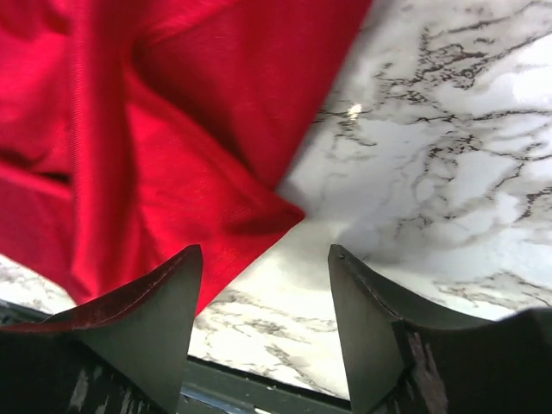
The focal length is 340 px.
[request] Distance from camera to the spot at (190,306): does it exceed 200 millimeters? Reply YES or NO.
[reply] NO
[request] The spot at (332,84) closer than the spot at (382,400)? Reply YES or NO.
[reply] NO
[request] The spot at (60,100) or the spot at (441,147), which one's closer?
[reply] spot at (441,147)
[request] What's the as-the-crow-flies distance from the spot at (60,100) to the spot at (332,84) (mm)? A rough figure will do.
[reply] 133
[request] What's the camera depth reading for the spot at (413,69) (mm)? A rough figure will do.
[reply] 99
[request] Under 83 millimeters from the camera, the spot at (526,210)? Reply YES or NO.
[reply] NO
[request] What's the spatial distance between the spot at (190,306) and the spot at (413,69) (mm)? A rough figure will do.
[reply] 112
